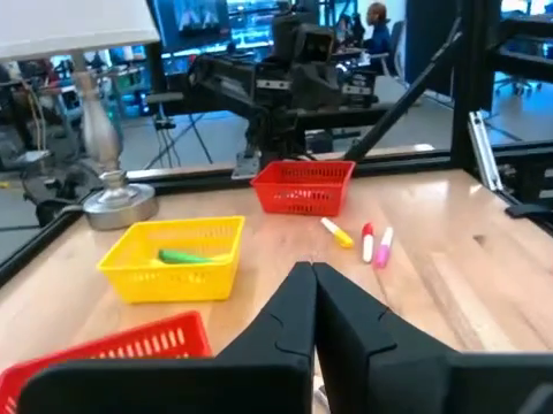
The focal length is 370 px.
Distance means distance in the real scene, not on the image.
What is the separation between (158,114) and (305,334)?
122.3 cm

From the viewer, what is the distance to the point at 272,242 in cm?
53.8

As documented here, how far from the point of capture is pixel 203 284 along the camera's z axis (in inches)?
16.42

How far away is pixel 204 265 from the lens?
15.84 inches

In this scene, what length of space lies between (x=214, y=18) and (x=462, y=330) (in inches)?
51.24

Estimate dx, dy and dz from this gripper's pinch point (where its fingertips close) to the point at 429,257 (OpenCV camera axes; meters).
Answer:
(0.181, 0.042, 0.355)

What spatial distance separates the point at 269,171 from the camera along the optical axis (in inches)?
26.06

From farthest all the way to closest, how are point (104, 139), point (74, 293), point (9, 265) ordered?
point (104, 139) → point (9, 265) → point (74, 293)

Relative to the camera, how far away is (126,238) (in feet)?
1.558

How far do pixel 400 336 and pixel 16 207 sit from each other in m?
3.784

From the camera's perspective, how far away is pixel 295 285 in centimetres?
8.8

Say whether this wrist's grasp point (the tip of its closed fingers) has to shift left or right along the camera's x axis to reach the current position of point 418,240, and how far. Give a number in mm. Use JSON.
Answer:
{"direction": "right", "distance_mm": 182}

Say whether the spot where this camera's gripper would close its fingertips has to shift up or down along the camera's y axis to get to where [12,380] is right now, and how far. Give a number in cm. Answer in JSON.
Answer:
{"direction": "down", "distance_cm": 11.3}

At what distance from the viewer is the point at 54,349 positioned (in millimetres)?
381

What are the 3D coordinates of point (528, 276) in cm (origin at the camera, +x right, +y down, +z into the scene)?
(27.8, 7.7, 41.0)

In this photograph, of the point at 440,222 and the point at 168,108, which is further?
the point at 168,108

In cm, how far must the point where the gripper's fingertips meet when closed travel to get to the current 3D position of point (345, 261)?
37.7

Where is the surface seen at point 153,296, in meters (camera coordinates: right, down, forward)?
(-0.142, 0.103, 0.427)

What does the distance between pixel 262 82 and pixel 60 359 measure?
0.413 meters

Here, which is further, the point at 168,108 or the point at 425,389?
the point at 168,108

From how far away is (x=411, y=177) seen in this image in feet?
2.309

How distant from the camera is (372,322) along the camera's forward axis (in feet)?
0.225

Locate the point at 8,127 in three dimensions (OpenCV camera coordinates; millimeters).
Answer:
(-2712, -811, 3717)

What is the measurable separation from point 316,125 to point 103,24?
2.111ft

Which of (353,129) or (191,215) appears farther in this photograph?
(353,129)

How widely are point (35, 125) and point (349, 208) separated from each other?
13.486 feet

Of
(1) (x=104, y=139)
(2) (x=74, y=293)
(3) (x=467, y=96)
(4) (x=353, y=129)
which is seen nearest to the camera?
(2) (x=74, y=293)
